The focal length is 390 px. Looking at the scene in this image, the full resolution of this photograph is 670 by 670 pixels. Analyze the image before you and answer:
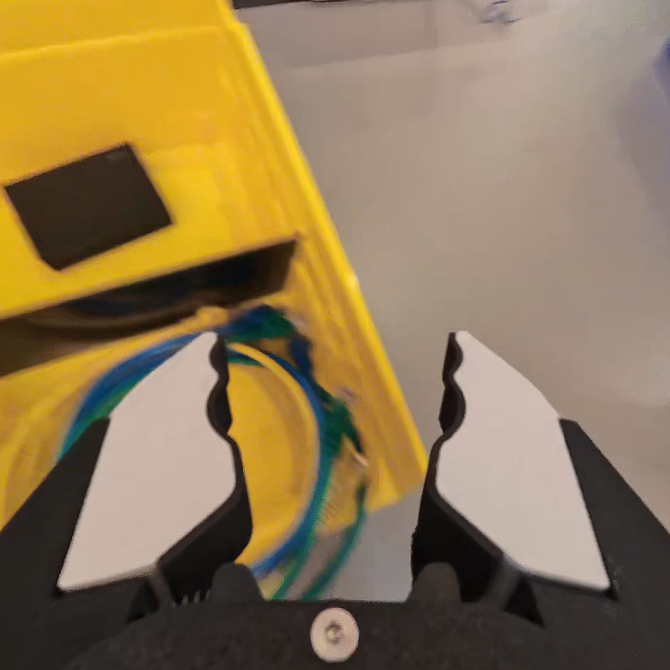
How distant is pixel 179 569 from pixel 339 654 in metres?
0.029

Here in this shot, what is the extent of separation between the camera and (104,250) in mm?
270

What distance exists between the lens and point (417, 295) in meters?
0.303

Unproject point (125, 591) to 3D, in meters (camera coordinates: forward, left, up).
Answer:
(0.055, 0.030, -0.038)

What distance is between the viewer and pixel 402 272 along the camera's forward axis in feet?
1.006

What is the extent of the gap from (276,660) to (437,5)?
499 mm

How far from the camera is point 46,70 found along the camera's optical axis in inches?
9.08

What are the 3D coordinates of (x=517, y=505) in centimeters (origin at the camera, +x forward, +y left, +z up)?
(6.6, -3.3, -3.1)

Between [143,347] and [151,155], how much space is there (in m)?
0.147

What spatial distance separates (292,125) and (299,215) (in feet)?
0.517

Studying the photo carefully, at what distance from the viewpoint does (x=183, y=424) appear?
0.281ft

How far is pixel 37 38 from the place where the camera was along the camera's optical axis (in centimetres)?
21.7

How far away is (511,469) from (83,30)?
289 millimetres

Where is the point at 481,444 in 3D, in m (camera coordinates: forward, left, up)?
(0.079, -0.031, -0.024)

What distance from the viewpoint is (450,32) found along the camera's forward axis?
384 mm

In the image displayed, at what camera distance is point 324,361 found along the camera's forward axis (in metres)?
0.237

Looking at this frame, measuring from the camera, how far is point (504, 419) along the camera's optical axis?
0.282 ft

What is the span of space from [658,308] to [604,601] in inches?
14.65
